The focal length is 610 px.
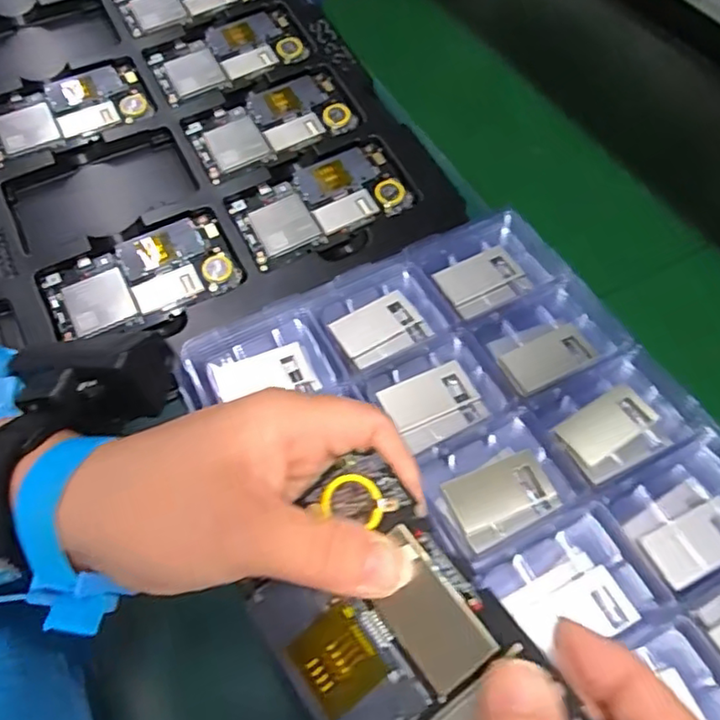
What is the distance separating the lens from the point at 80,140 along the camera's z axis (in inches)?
17.16

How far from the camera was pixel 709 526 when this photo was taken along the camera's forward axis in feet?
0.912

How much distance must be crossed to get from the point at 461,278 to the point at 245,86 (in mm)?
268

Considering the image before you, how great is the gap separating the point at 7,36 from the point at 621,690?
594 mm

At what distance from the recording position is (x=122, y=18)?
489 mm

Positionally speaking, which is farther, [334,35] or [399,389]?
[334,35]

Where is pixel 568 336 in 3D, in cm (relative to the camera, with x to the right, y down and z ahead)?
(10.1, -1.5, 31.5)

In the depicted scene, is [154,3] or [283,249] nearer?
[283,249]

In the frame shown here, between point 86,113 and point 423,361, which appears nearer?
point 423,361

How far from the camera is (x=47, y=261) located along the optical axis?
39.6cm

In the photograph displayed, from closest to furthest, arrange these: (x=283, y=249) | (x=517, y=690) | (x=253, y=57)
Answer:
(x=517, y=690) < (x=283, y=249) < (x=253, y=57)

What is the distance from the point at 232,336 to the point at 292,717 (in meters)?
0.205

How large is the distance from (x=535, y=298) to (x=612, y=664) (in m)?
0.183

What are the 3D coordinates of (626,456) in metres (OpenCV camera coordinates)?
(0.115, 0.039, 0.290)

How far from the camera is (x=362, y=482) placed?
0.214 meters

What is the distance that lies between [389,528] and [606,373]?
15.3 cm

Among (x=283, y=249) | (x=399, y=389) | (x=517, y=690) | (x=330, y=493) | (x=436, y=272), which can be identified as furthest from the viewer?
(x=283, y=249)

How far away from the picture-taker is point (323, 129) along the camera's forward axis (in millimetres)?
467

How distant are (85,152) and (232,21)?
0.176 m

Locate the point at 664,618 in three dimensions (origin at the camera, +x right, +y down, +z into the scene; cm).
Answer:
(11.2, 9.4, 25.5)

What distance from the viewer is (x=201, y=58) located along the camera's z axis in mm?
478

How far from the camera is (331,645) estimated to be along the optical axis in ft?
0.669

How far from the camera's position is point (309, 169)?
0.450 m
